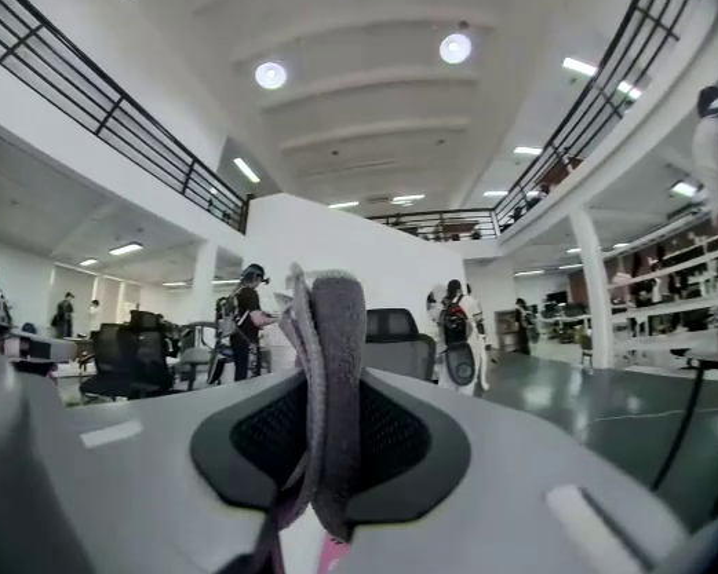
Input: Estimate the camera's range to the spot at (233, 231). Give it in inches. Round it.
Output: 135
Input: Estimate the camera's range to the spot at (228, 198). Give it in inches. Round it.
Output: 135
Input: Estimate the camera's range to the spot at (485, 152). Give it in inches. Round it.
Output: 189
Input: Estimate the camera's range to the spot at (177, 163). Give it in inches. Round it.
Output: 86
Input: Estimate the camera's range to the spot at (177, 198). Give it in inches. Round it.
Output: 83
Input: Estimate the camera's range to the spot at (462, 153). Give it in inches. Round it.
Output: 221
